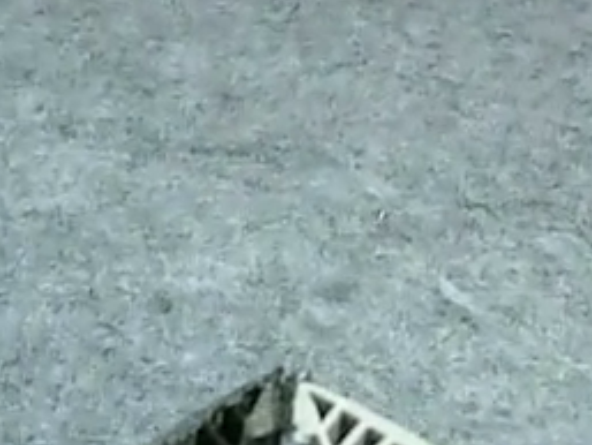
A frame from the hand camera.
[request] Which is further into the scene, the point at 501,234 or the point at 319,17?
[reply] the point at 319,17
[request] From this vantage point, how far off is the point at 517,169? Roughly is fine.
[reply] around 0.23 meters
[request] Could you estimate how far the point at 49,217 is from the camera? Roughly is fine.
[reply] around 0.25 meters
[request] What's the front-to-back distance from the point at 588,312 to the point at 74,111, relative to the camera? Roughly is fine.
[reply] around 0.06 meters
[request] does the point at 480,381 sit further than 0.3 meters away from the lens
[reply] no
